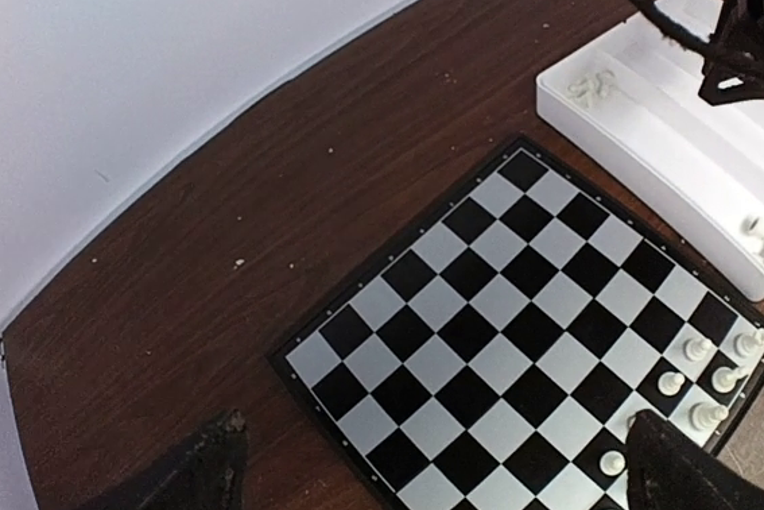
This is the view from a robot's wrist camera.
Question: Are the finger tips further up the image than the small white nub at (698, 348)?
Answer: No.

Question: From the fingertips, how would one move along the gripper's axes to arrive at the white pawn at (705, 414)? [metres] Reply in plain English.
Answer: Should be 0.174 metres to the right, 0.135 metres down and 0.099 metres forward.

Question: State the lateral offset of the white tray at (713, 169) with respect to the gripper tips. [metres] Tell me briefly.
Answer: Probably 0.246 metres to the right.

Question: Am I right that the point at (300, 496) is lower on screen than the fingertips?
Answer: Yes.

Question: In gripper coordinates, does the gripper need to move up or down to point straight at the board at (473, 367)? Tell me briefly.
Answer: You'd move down.

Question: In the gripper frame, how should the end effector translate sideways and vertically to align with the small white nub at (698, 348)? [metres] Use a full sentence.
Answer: Move the gripper 0.174 metres to the right and 0.106 metres down.

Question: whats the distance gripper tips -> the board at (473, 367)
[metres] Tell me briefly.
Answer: 0.208 metres.

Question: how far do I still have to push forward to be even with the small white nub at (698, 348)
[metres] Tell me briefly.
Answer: 0.134 metres more.

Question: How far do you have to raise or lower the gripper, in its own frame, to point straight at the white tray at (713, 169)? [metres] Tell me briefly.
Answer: You'd move 0.029 metres down.

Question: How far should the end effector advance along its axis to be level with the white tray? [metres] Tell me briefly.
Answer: 0.274 metres ahead.

